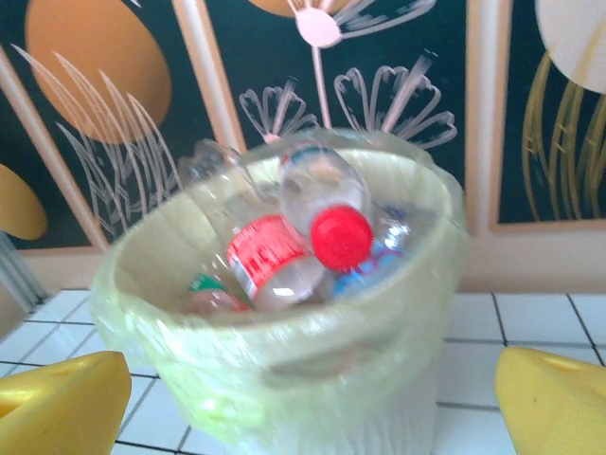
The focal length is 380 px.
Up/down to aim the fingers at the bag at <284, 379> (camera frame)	Down
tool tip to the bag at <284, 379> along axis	2.9 inches
